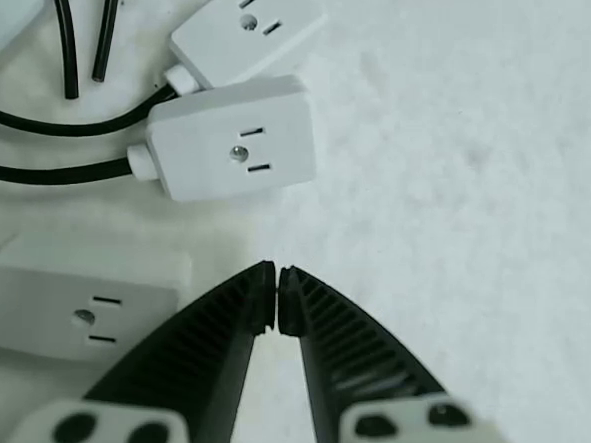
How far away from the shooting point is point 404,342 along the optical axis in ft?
0.51

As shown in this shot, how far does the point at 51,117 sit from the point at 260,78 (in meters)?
0.07

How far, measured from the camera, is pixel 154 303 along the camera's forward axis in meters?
0.12

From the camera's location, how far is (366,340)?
0.10 meters

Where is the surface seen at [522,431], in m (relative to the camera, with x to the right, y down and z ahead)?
(0.078, 0.072, 0.155)

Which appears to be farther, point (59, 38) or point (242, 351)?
point (59, 38)

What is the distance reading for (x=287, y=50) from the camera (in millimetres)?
142

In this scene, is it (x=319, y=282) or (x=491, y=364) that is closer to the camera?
(x=319, y=282)

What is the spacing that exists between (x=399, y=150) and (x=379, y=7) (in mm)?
59

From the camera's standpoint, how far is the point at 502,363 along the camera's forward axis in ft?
0.52

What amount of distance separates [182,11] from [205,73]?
1.65 inches

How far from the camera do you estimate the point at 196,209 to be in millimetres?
148

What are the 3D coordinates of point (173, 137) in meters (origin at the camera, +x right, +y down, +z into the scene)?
(-0.033, -0.023, 0.123)

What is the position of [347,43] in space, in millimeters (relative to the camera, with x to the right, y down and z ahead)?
(20, -68, 171)

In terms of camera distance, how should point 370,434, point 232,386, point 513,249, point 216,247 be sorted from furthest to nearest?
point 513,249 → point 216,247 → point 232,386 → point 370,434

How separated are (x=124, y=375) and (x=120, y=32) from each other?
0.387 ft

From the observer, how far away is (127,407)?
0.250 feet

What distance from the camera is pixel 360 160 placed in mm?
163

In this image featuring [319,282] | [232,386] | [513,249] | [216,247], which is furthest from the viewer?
[513,249]

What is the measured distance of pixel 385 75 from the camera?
0.17 m

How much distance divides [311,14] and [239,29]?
0.080ft

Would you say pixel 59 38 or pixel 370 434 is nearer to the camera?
pixel 370 434

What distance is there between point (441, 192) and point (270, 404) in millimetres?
95
